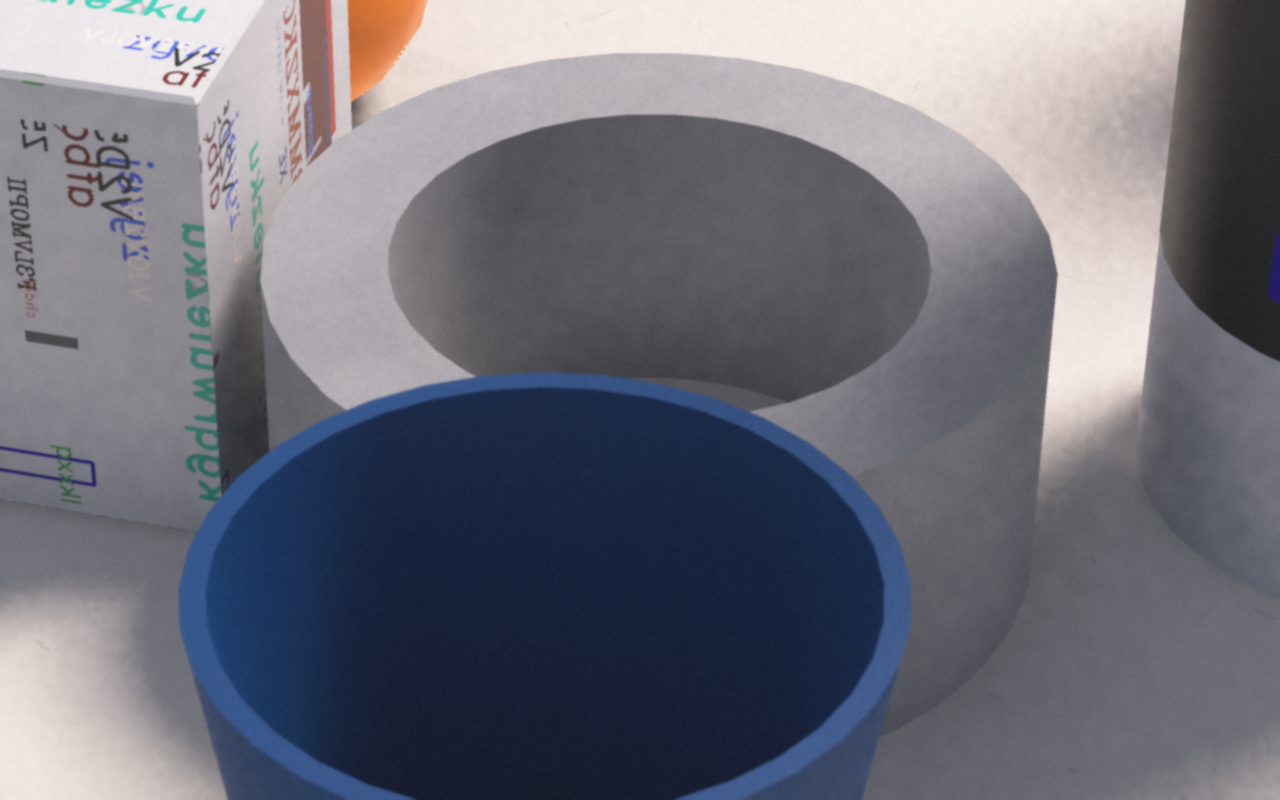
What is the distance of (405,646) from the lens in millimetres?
472

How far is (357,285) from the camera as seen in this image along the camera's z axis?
1.748ft

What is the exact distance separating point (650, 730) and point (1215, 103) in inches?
4.80

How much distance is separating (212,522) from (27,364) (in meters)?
0.122

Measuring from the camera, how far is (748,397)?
595 millimetres

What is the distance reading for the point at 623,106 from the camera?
57.2 centimetres

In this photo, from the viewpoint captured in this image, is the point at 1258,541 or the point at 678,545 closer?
the point at 678,545

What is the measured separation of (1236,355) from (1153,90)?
137 millimetres

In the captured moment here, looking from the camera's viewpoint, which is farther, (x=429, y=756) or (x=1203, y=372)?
(x=1203, y=372)

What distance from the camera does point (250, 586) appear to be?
44.6 centimetres

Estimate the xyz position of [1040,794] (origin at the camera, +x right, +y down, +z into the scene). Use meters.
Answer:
(0.054, 0.053, 0.522)

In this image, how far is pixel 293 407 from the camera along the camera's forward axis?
524 mm

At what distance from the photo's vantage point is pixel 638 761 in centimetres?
48.3

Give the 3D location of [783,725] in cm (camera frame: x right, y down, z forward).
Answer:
(1.7, 3.9, 46.4)

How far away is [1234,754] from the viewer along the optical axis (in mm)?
529

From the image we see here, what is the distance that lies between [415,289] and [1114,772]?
123 mm

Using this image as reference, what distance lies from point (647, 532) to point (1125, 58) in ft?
0.780

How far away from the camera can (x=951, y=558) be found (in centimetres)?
52.1

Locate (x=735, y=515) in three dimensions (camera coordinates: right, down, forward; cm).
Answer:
(1.1, 1.4, 46.2)

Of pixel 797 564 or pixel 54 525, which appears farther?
pixel 54 525

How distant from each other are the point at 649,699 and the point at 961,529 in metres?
0.062
